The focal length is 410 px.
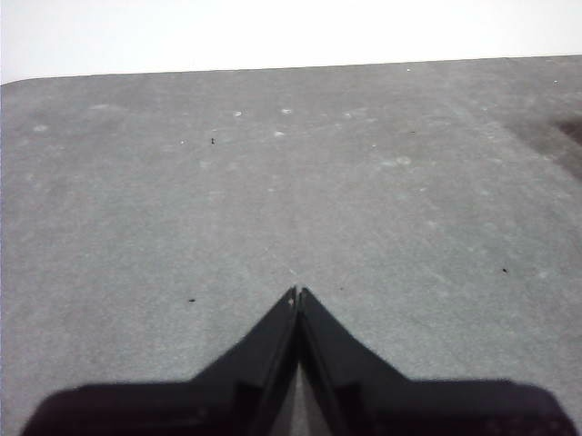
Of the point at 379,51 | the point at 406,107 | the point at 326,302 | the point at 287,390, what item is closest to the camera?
the point at 287,390

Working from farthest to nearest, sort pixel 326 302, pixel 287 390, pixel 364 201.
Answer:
pixel 364 201
pixel 326 302
pixel 287 390

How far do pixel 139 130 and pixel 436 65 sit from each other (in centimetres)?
49.6

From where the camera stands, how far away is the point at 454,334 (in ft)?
0.811

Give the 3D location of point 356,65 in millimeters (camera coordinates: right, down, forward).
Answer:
(100, -265, 716)

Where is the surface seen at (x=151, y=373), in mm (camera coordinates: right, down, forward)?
(-81, 86, 229)

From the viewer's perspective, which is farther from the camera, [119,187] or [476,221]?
[119,187]

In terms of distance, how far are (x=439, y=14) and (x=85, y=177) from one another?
0.610 m

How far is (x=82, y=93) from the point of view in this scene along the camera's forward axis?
24.30 inches

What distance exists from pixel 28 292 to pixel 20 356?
0.056 m

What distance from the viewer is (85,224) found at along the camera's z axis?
34.4 centimetres

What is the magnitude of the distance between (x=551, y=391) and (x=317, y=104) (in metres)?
0.446

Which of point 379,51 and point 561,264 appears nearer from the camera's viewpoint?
point 561,264

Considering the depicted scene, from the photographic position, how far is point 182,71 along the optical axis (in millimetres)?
698

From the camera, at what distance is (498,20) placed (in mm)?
711

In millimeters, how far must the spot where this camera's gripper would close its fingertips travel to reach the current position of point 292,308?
20

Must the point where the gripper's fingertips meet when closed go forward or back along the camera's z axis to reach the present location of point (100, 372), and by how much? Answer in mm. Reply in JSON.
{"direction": "forward", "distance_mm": 97}

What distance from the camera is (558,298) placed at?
0.885ft

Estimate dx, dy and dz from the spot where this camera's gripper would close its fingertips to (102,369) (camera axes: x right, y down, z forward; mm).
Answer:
(-109, 58, 99)

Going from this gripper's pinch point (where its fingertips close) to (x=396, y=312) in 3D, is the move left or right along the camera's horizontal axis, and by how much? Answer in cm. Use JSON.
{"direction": "right", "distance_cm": 6.3}

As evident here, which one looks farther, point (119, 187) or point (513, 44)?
point (513, 44)

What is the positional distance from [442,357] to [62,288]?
25.0 centimetres

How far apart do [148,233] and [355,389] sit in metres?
0.302

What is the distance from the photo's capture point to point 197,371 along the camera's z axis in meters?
0.230

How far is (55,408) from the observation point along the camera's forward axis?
0.176 feet

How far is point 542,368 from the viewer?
0.228 m

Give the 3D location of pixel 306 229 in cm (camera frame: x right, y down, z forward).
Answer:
(0.7, 0.9, 33.5)
